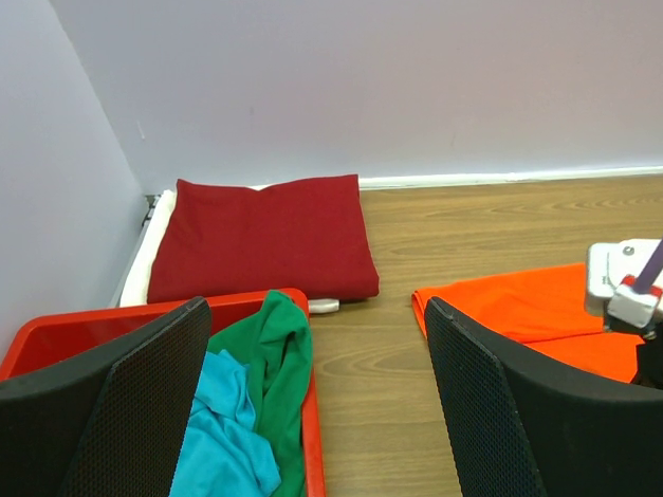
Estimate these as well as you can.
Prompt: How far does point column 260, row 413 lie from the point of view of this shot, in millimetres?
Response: 359 mm.

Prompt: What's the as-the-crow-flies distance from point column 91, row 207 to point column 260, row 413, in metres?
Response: 0.388 m.

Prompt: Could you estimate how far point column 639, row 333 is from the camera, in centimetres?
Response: 22.7 cm.

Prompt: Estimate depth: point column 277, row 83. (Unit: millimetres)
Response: 582 mm.

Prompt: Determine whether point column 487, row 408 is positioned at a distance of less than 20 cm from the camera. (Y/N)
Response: Y.

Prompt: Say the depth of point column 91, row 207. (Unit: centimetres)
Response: 56.0 cm.

